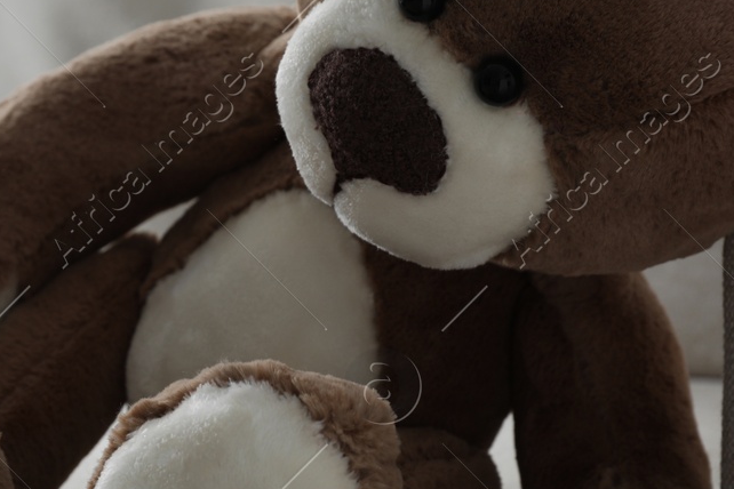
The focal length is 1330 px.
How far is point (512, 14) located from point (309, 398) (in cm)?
17

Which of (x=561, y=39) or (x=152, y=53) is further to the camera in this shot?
(x=152, y=53)

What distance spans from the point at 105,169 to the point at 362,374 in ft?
0.50

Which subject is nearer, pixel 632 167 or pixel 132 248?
pixel 632 167

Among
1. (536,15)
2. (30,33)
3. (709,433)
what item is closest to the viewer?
(536,15)

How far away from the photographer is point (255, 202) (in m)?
0.63

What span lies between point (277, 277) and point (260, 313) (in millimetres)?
19

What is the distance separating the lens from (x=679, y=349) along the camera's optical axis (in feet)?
2.17

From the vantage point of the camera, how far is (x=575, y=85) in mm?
522

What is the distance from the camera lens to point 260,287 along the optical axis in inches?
24.0

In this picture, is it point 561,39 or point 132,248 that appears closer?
point 561,39

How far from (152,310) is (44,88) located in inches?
4.7

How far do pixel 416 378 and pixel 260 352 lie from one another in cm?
8

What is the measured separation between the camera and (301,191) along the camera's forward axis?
63 cm

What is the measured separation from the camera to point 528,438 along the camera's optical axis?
668 mm

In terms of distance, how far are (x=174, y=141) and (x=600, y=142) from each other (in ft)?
0.68

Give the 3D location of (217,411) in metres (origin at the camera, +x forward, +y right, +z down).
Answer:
(0.47, -0.05, 0.06)

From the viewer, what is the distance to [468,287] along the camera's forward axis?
2.12ft

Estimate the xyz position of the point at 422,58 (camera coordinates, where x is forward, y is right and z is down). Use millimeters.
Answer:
(519, 21, -72)

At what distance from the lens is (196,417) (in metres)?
0.47

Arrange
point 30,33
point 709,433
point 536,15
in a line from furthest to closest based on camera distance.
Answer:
point 30,33
point 709,433
point 536,15

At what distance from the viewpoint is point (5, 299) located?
60 cm

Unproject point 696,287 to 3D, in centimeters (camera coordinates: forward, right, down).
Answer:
(96, 22, 3)
